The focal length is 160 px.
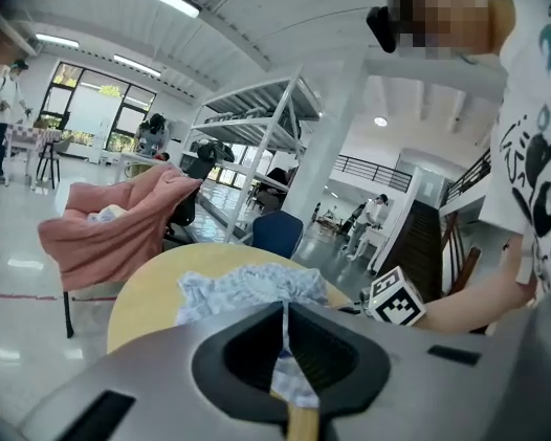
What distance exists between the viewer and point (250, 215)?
170.6 cm

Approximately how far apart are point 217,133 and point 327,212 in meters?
6.253

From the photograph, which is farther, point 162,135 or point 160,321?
point 162,135

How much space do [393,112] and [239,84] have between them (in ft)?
20.174

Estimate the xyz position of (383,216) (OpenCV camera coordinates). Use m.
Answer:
(4.510, -0.193, 5.752)

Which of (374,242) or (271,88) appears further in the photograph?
(374,242)

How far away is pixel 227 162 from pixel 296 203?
0.734 m

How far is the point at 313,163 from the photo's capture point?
4.410 feet

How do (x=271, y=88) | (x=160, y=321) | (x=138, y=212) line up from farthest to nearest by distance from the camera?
(x=271, y=88) > (x=138, y=212) > (x=160, y=321)

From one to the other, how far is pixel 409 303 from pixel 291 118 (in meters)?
1.429

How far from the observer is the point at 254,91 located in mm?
1383

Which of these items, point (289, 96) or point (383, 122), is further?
point (383, 122)

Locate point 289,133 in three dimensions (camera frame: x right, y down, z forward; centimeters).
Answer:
(12.0, -77.9, 130.7)

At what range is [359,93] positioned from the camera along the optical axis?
125.1cm

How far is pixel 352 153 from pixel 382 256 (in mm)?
5860

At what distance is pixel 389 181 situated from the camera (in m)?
5.662

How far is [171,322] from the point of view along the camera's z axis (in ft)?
0.646

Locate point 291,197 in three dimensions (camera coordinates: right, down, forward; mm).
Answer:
(149, -215, 1446)

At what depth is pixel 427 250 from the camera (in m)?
2.840

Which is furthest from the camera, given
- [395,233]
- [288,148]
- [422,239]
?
[422,239]

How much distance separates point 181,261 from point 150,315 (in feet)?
0.534

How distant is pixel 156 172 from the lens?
90.5 centimetres

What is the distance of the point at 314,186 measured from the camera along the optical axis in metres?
1.383
